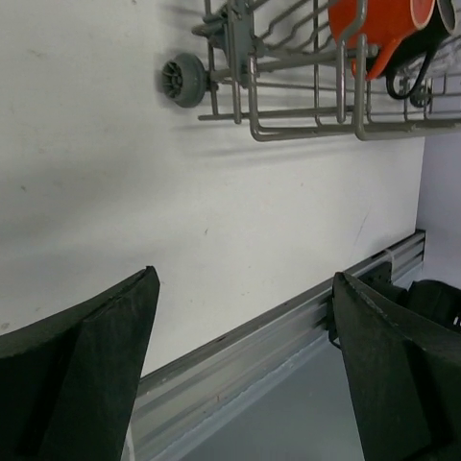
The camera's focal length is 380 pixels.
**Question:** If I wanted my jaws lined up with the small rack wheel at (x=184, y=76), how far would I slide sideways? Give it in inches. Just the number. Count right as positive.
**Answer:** -1.8

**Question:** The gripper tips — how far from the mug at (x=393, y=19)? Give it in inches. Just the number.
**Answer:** 8.3

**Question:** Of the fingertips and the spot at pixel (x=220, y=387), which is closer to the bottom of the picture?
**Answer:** the spot at pixel (x=220, y=387)

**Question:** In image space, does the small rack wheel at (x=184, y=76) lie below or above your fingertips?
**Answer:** above

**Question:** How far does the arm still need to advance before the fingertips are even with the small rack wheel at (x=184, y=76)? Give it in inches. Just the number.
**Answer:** 6.2

